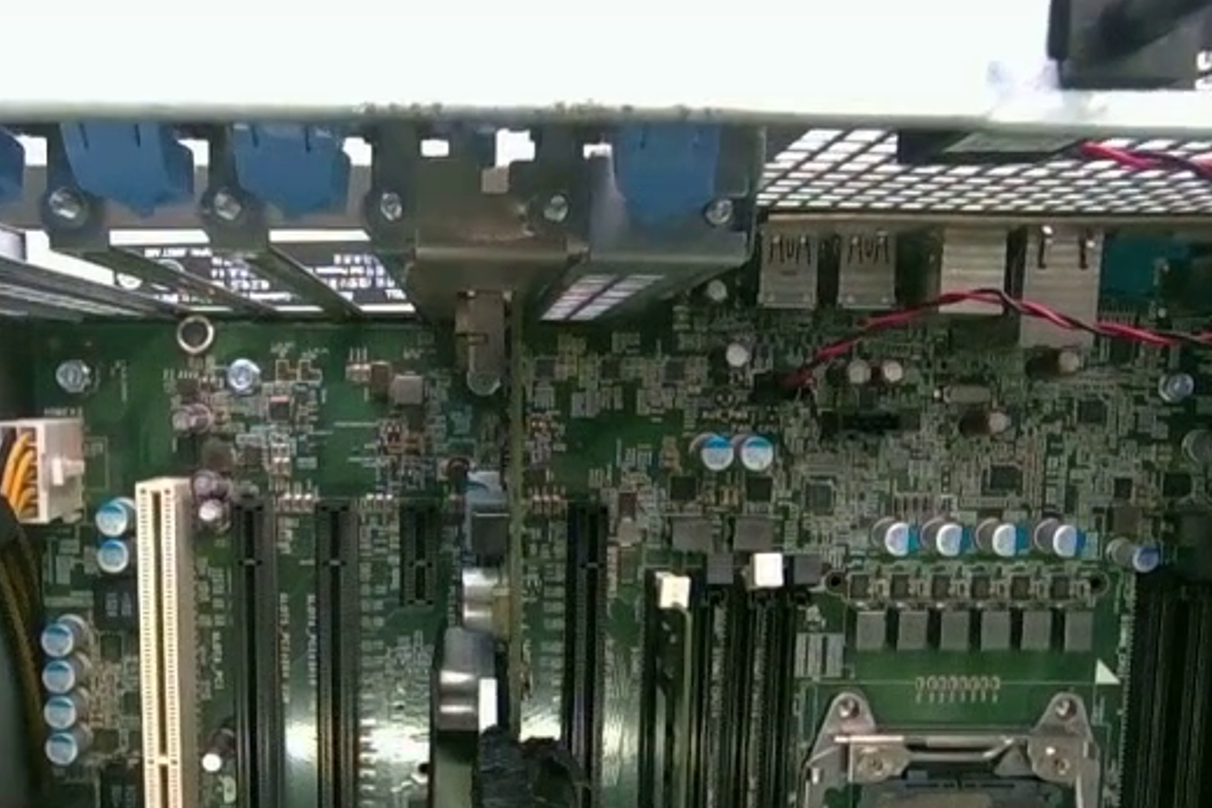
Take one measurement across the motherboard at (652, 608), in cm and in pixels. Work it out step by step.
Actual size: about 27.7 cm
Edge pixels: (45, 577), (1152, 635)
Apparent size = sqrt((1152 - 45)^2 + (635 - 577)^2) = 1109 px
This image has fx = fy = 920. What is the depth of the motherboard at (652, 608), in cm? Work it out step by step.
Depth = focal length * actual size / apparent size = 920 * 27.7 / 1109 = 23.0 cm
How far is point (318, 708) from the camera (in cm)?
23.1
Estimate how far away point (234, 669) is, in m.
0.229
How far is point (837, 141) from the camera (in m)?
0.133
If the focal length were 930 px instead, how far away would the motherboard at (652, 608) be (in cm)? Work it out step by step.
Depth = focal length * actual size / apparent size = 930 * 27.7 / 1109 = 23.2 cm
